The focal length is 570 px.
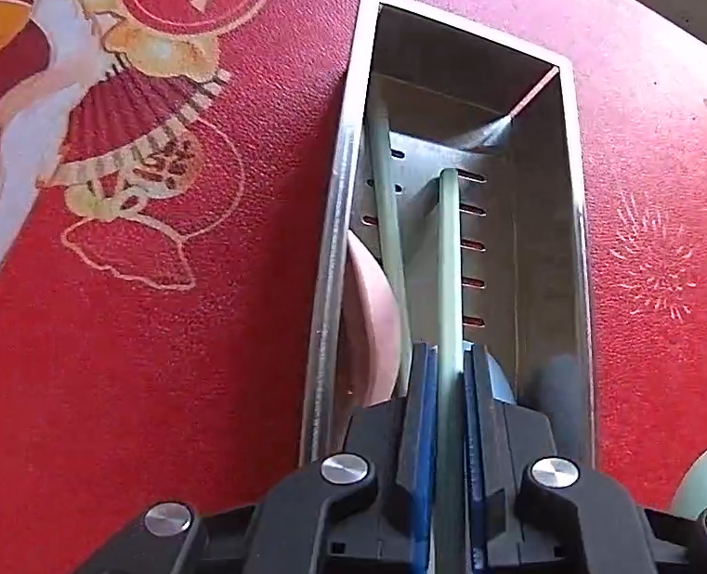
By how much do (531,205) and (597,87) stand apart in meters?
0.116

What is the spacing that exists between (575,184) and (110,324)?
0.172 meters

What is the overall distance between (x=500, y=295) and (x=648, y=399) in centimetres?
8.8

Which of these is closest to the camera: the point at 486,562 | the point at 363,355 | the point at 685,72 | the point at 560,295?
the point at 486,562

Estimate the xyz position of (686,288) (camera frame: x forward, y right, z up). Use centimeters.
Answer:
(25.9, 16.9, -0.5)

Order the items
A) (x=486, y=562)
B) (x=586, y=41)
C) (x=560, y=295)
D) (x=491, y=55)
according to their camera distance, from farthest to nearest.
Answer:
1. (x=586, y=41)
2. (x=491, y=55)
3. (x=560, y=295)
4. (x=486, y=562)

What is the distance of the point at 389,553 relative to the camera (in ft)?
0.241

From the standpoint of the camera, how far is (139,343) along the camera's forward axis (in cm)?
17.8

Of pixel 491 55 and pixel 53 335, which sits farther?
pixel 491 55

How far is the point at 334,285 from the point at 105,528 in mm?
107

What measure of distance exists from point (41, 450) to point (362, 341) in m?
0.110

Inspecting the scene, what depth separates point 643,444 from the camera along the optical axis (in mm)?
222

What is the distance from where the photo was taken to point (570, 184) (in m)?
0.201

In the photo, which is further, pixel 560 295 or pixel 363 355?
pixel 560 295

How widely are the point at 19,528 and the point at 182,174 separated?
136 mm

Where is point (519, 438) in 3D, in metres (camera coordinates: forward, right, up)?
(0.093, 0.027, -0.027)

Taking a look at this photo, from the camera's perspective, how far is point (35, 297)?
170 millimetres

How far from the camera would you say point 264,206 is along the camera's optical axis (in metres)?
0.205

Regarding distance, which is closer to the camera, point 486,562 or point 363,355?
point 486,562

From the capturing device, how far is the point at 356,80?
0.601 feet

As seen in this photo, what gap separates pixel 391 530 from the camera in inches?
3.06

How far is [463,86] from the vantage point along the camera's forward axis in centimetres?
23.8

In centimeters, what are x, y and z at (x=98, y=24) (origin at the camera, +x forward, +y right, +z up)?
(20.4, -11.0, 10.3)
